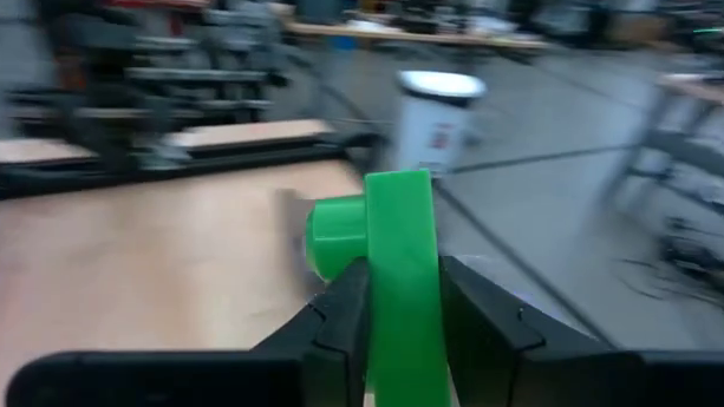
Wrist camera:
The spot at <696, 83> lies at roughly 200 cm from the camera.
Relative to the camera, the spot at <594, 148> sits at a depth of 324 cm.
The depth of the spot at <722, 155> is 196 cm.
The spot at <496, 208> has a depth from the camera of 226 cm.
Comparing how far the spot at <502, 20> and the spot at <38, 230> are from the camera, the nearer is the spot at <38, 230>.
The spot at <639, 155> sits 244 cm from the camera.
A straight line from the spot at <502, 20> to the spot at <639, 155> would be 144 cm long.
